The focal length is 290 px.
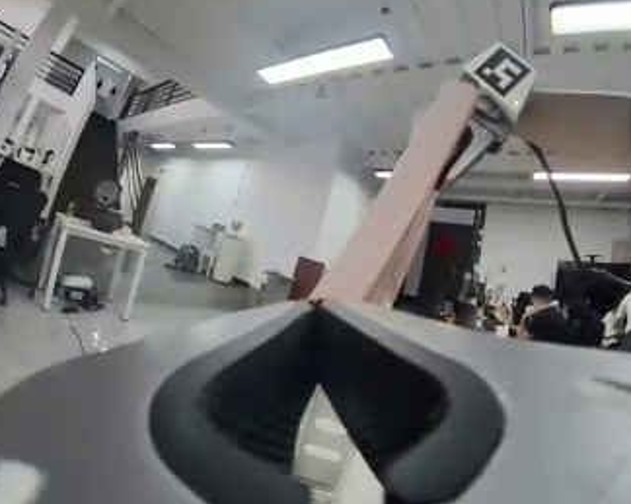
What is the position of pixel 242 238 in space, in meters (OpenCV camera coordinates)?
(-1.195, -0.197, 4.803)

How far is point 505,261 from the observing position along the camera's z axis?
454.6cm

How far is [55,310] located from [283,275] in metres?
2.843

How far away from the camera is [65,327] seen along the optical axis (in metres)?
1.990

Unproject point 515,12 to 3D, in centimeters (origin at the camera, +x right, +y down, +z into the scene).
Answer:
(140.0, -148.7, 130.3)

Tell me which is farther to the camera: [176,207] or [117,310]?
[176,207]

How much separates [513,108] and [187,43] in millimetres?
3374

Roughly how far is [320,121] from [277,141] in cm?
86.1

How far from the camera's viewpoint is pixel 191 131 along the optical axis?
4.598 m

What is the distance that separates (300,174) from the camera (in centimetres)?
434.3

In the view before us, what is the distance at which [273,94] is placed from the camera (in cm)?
316.0

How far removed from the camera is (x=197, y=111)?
3.976m

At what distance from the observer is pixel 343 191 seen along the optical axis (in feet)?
14.120

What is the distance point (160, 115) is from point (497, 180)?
19.172 ft

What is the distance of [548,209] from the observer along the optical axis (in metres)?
4.197

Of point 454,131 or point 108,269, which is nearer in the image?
point 454,131

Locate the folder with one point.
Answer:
(398, 211)

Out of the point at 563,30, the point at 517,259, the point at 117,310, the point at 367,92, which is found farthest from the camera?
the point at 517,259
